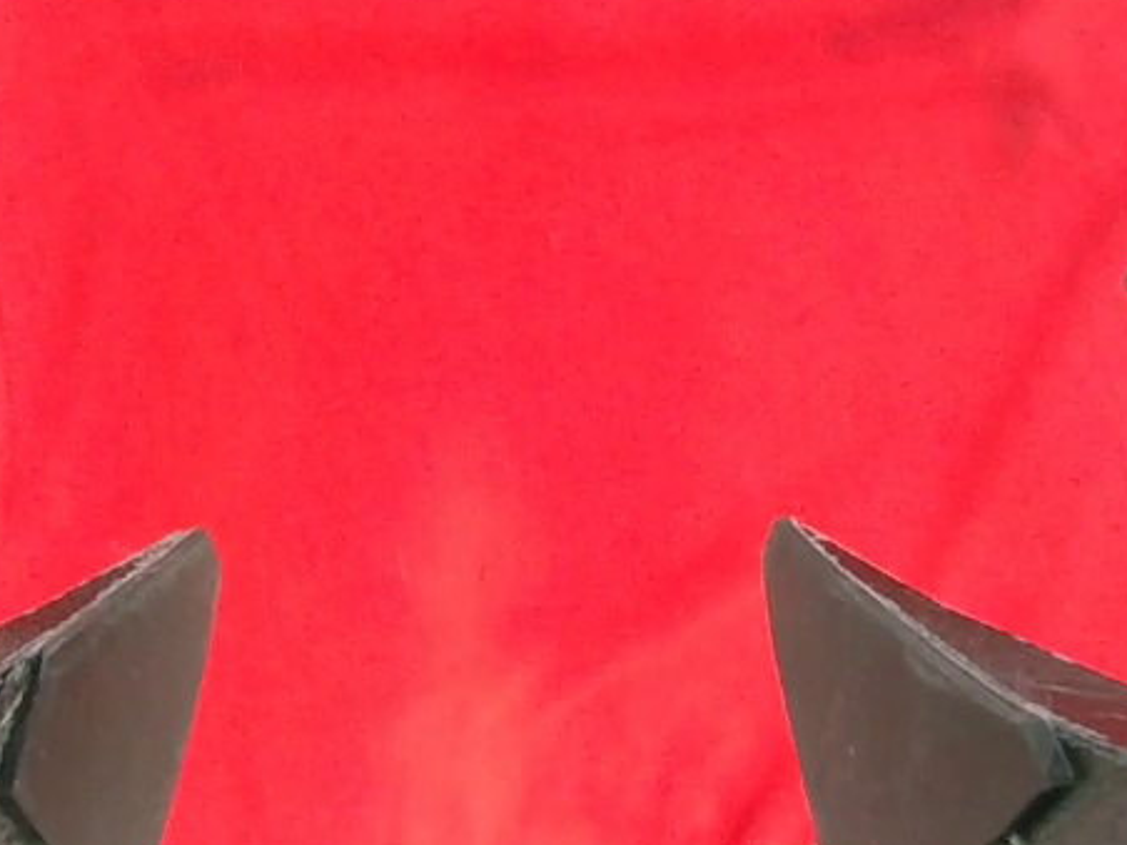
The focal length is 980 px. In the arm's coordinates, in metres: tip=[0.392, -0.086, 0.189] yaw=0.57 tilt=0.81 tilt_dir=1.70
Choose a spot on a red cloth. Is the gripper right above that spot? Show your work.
Red cloth: pixel (467, 215)
Going straight down, the gripper lands at: (262, 403)
Gap right in the image ≈ 0.070 m
Gap up in the image ≈ 0.059 m
Image right, in the arm's axes = (cos(yaw), sin(yaw)) = (cos(0.57), sin(0.57)) = (0.842, 0.540)
Image up, in the arm's axes = (-sin(yaw), cos(yaw)) = (-0.540, 0.842)
Move = gap right · image right + gap up · image up = 0.070 · (0.842, 0.540) + 0.059 · (-0.540, 0.842) = (0.027, 0.087) m
Target = tip + move = (0.392, -0.086) + (0.027, 0.087) = (0.419, 0.001) m
Length of the move = √(0.027² + 0.087²) = 0.091 m
Lined up (within 0.02 m)? 0.091 ≥ 0.02, so no
